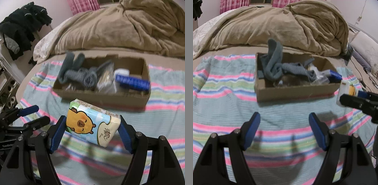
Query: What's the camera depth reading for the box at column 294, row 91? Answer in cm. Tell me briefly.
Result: About 19.0 centimetres from the camera.
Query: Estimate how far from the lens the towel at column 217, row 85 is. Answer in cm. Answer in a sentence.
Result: I'd estimate 20.9 centimetres.
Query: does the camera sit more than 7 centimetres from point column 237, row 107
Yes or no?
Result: Yes
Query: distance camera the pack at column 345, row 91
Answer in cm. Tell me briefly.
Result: 11.8 centimetres.
